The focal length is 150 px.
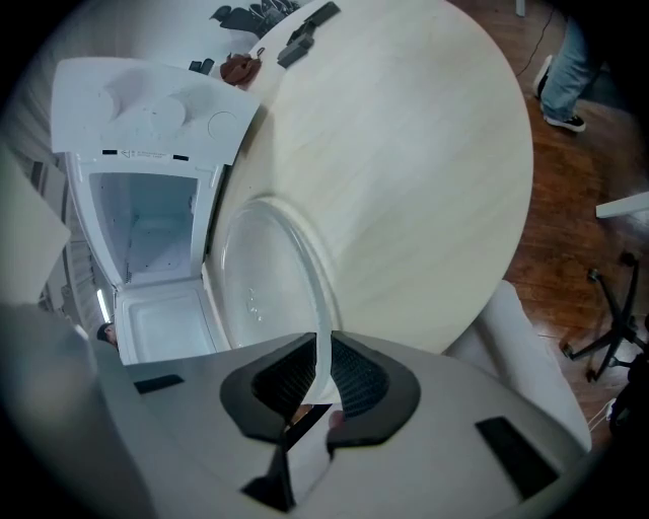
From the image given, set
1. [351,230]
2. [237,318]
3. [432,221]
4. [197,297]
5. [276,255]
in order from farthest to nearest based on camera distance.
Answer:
[197,297] > [237,318] > [276,255] > [351,230] > [432,221]

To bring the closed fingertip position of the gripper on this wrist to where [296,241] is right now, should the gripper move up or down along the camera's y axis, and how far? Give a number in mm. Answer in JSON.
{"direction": "up", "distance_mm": 67}

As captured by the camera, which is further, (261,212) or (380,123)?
(261,212)

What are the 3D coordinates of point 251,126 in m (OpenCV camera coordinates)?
(-0.106, -0.202, 0.179)

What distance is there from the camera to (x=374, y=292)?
0.092 m

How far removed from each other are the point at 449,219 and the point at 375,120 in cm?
7.9

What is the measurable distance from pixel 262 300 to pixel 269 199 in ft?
0.395

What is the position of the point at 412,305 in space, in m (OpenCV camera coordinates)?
(0.052, 0.028, 0.078)

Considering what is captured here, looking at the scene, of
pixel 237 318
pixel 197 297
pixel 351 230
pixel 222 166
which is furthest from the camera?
pixel 197 297

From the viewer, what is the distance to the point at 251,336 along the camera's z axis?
200 mm

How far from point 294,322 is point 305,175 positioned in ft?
0.456

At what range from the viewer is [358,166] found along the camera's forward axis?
0.297ft

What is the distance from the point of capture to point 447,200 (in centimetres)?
6.2

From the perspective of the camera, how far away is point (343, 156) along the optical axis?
0.097 meters

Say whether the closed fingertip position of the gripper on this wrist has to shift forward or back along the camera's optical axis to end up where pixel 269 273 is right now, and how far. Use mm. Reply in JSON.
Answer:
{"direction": "forward", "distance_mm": 55}

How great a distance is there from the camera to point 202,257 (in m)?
0.325

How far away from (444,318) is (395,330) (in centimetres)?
3.0

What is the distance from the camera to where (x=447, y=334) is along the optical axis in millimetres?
65

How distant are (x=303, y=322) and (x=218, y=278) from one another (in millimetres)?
267

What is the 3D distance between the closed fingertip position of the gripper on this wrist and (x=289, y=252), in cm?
6.9

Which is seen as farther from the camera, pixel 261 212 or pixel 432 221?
pixel 261 212

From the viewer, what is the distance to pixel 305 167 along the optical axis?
11.9 cm

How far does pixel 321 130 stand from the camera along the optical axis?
0.105m

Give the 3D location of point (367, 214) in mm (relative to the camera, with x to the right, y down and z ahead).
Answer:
(29, -27, 91)

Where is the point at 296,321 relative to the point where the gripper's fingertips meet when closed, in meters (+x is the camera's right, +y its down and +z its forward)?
(-0.018, 0.011, 0.038)

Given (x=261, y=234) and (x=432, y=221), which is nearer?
(x=432, y=221)
